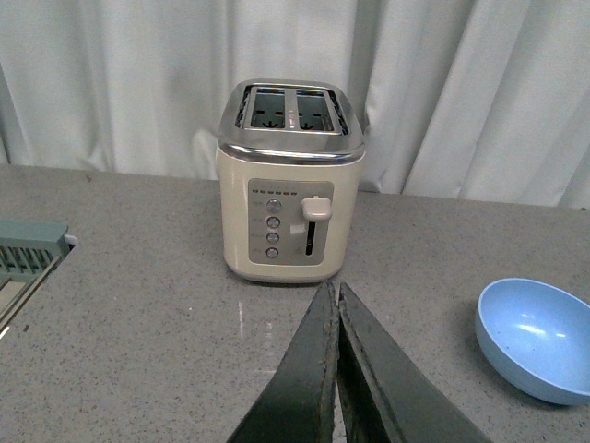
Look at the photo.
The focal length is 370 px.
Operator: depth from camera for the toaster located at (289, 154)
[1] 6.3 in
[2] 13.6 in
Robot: [2]
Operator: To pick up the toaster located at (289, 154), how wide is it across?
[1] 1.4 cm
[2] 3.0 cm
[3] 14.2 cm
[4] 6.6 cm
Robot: [3]
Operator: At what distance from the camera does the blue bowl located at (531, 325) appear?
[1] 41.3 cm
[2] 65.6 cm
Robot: [1]
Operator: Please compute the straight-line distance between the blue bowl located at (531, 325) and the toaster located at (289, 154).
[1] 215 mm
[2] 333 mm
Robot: [2]
